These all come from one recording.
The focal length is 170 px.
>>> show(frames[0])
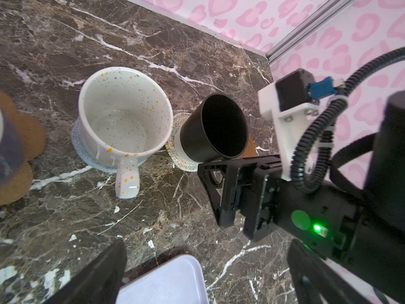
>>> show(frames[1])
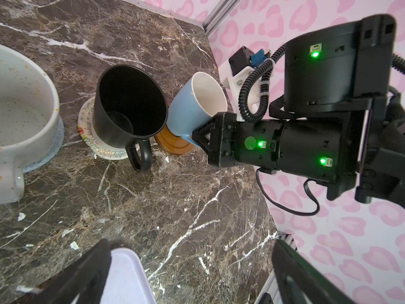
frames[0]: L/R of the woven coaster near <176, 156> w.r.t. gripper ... Left
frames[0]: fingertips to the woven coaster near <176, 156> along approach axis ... 0.201 meters
